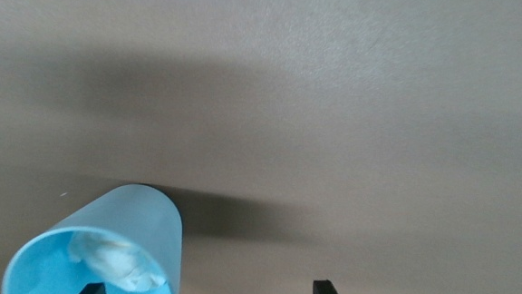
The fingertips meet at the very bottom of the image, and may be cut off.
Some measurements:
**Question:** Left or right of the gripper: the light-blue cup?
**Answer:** Left.

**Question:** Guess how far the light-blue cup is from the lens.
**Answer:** About 17.5 cm.

